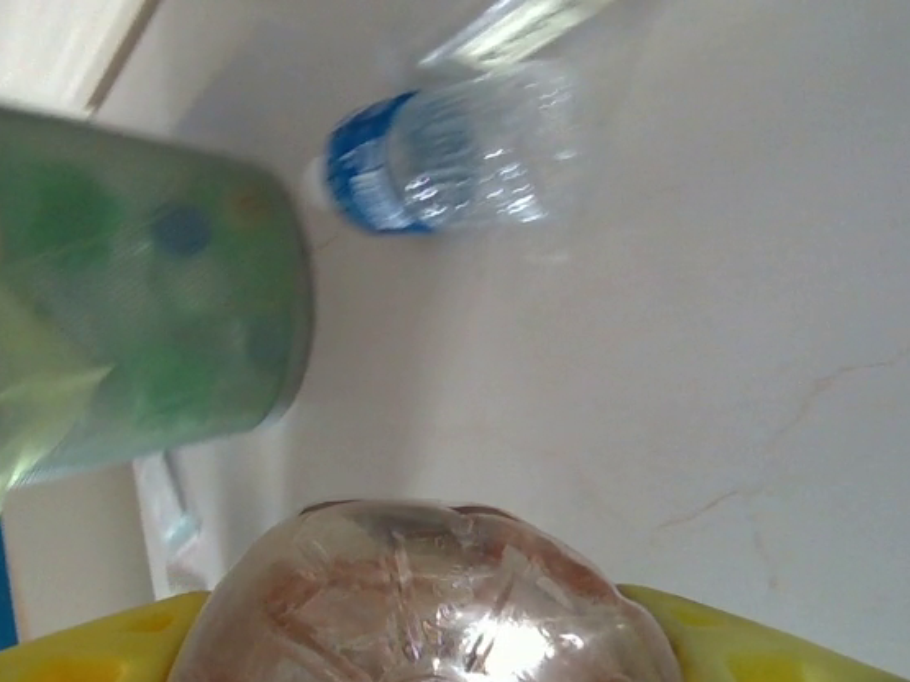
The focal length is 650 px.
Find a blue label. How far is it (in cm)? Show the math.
Position in the image: (366, 195)
Edges: (368, 107), (381, 232)
Apparent size = √((381 - 368)² + (232 - 107)²) = 126 px
True size ≈ 5.7 cm
Distance from the camera = focal length × true size / apparent size = 650 × 5.7 / 126 = 29.4 cm
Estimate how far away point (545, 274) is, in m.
0.300
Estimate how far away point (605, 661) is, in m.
0.069
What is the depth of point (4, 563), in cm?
68.3
